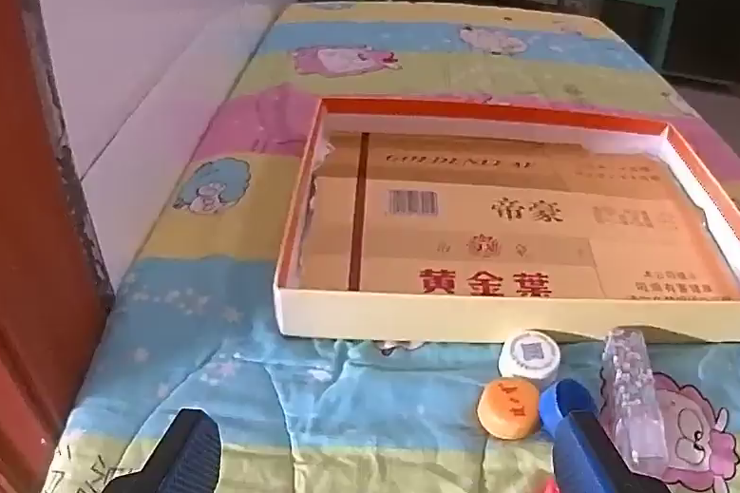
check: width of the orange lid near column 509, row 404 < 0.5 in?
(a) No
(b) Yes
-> (a)
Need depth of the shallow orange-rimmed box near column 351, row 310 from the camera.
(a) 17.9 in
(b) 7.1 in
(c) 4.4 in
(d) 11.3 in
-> (d)
